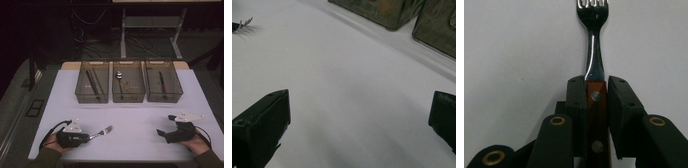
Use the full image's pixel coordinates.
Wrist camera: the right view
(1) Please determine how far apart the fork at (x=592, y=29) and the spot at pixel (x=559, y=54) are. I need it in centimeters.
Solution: 2.9
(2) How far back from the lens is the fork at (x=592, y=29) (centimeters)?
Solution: 12.6
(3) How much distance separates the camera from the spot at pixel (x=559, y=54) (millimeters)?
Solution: 122
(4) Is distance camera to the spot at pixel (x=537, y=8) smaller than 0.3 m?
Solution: Yes
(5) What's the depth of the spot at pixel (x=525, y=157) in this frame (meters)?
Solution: 0.065
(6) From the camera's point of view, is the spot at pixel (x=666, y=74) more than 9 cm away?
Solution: Yes
